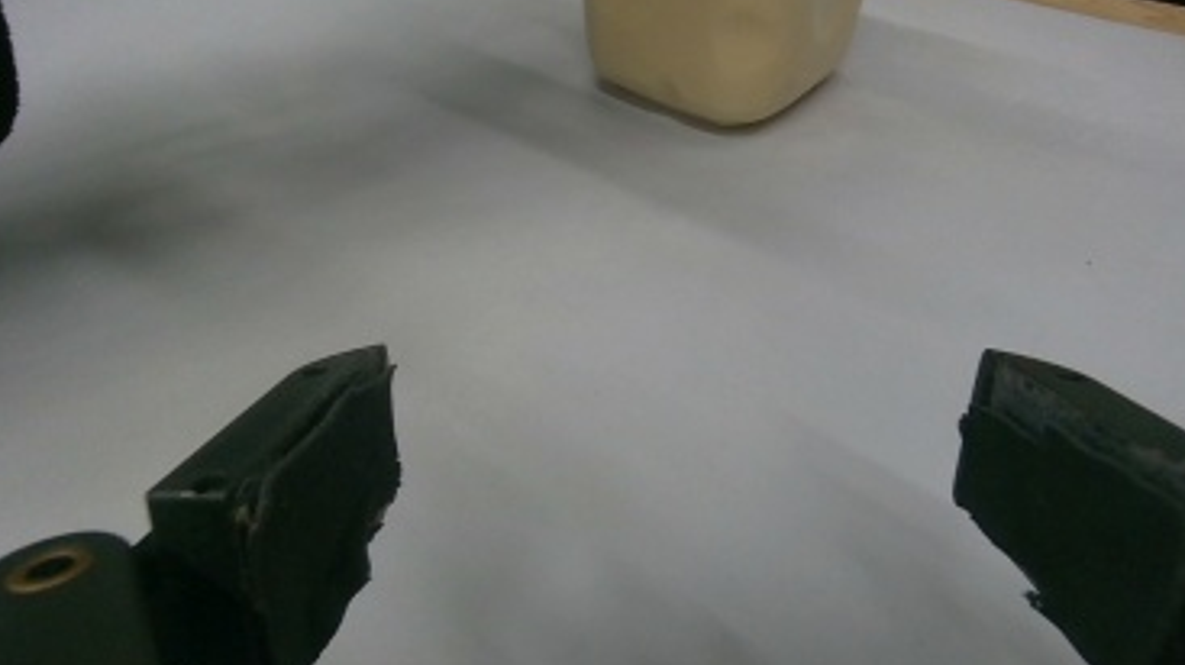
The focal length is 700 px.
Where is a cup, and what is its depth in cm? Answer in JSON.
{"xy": [721, 24], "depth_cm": 21.8}
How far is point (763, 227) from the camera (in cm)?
21.3
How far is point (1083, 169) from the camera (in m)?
0.23
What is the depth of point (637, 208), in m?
0.22
